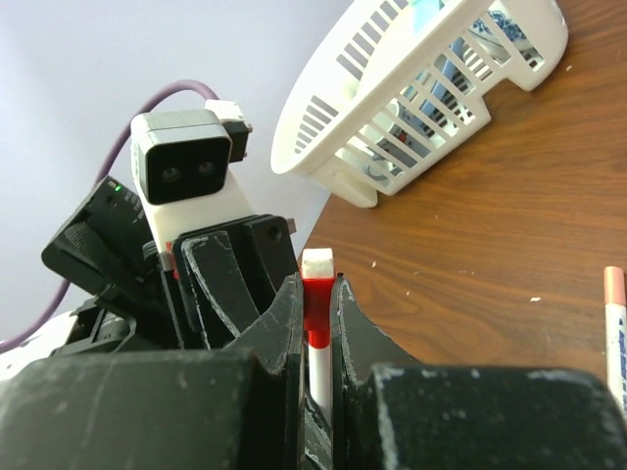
Q1. From where this photo was taken, how far away is the surface at (456, 66)? Write numbers in words.
A1. forty centimetres

Q2. What's the range from the camera to the surface at (608, 96)? Write numbers in words.
A2. thirty-seven centimetres

Q3. The surface at (383, 156) vs the surface at (64, 386): how much deeper into the scene is the first? Write numbers in words.
A3. forty-six centimetres

Q4. Find how much deeper the surface at (547, 336) is than the surface at (326, 284) in this image. Write numbers in words.
A4. eighteen centimetres

Q5. What is the depth value of the surface at (443, 97)? Write numbers in words.
A5. forty-eight centimetres

Q6. Now find how far the surface at (608, 96) is from the surface at (547, 336). Write numbers in words.
A6. twenty-four centimetres

Q7. From the surface at (383, 156), how far is the surface at (326, 284)? Write numbers in words.
A7. thirty-nine centimetres

